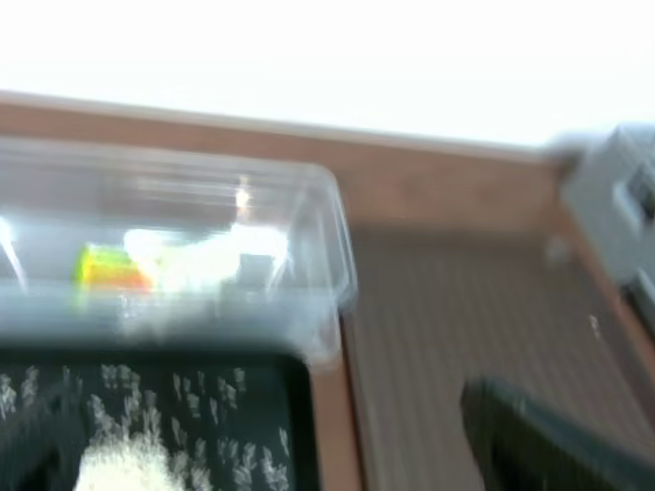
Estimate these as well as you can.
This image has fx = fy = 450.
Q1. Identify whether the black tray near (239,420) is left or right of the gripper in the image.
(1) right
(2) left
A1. (2) left

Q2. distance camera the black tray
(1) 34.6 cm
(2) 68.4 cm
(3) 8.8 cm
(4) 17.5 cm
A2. (1) 34.6 cm

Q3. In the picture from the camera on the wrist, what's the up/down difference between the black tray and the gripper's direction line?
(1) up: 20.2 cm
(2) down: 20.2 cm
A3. (2) down: 20.2 cm

